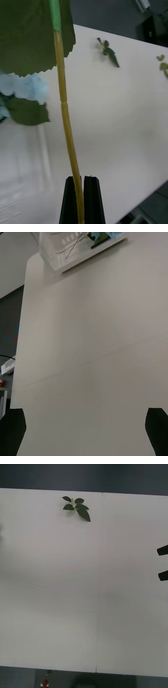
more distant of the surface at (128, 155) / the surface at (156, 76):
the surface at (156, 76)
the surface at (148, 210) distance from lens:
1643 millimetres
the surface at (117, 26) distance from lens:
1874 millimetres
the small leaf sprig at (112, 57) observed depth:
584 millimetres
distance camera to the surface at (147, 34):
2142 millimetres
